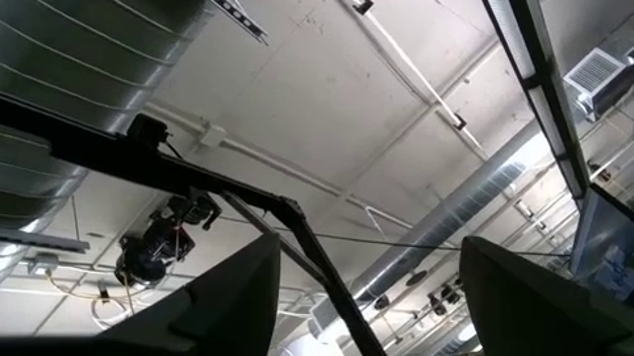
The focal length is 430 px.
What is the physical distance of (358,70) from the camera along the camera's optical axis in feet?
8.907

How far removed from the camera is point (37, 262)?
8.445 feet

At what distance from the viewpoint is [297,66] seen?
2.505 m

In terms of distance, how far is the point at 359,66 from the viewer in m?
2.695

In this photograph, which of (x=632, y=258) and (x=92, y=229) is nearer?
(x=632, y=258)

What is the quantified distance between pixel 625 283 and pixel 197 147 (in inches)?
86.35

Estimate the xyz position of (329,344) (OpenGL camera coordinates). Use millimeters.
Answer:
(135, -1778, -4551)

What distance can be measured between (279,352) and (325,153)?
2636 millimetres

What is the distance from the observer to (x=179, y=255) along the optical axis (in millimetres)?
2698

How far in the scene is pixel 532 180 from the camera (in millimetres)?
4551

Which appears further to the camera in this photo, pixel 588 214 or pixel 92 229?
pixel 92 229

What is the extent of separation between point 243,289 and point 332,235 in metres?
3.787

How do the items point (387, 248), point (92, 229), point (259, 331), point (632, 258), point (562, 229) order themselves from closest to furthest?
point (259, 331), point (632, 258), point (92, 229), point (387, 248), point (562, 229)

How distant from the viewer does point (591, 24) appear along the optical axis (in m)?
3.316

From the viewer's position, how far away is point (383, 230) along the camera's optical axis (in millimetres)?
4132

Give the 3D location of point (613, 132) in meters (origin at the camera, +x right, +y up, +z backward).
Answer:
(3.381, 0.525, -4.741)

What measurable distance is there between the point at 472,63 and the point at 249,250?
3.317 m

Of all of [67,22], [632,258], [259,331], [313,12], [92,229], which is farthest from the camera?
[92,229]

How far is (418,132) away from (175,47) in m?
2.209

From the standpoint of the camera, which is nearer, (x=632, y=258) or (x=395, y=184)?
(x=632, y=258)

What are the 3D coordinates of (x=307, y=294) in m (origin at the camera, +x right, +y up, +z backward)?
(-0.100, -1.209, -4.434)

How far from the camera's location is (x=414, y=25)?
2.645 metres

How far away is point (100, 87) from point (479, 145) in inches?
125.68
